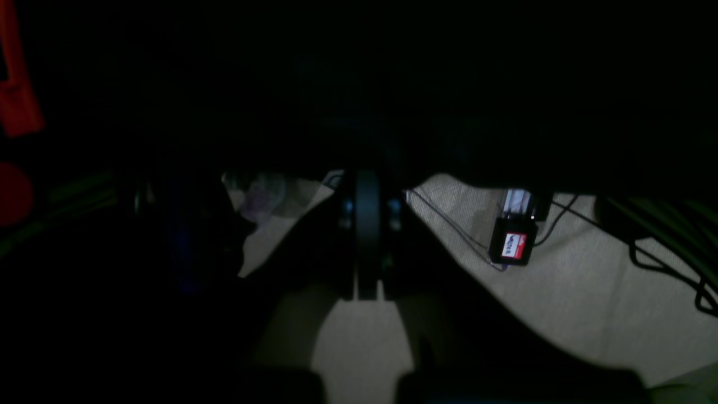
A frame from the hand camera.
Q1. If I drew a straight line from pixel <371, 124> to pixel <541, 281>, how long would it be in m? Format: JSON
A1. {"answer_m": 1.007}

Q2. How far do you reckon pixel <468, 219> is from pixel <15, 39> in m? Format: JSON
A2. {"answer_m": 0.854}

Q3. please estimate depth for pixel <15, 39>
(in m) Format: JSON
A3. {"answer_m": 0.103}

